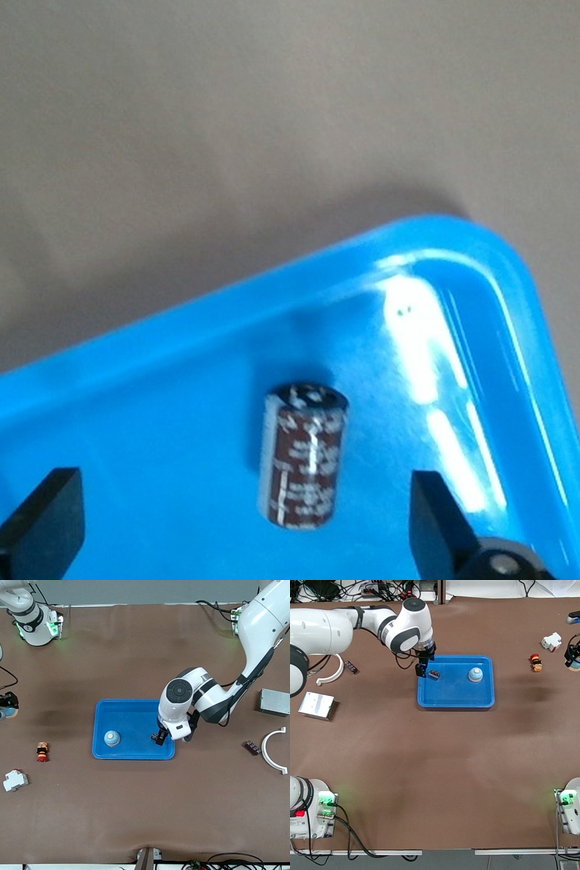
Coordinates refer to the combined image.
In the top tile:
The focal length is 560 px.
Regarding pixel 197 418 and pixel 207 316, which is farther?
pixel 197 418

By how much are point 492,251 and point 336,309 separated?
0.061 meters

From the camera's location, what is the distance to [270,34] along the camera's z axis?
192 mm

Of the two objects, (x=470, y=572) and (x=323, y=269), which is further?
(x=323, y=269)

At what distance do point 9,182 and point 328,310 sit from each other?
5.01 inches

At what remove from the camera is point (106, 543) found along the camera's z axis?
9.11 inches

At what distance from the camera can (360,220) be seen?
207 millimetres

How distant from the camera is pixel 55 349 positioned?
8.51 inches

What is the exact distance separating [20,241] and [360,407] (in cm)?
14.5

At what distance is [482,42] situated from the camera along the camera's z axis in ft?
0.635

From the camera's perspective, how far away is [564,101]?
0.650ft

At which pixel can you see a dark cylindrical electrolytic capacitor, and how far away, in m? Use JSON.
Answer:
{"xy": [304, 457], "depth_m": 0.194}

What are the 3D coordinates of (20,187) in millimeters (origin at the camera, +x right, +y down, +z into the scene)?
(-99, -38, 203)

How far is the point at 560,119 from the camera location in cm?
20.0

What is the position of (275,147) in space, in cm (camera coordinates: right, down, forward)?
(-0.6, -5.2, 20.1)

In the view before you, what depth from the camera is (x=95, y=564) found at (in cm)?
23.4

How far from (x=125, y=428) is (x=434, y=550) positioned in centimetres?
13.6

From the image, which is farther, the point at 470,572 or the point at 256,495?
the point at 256,495
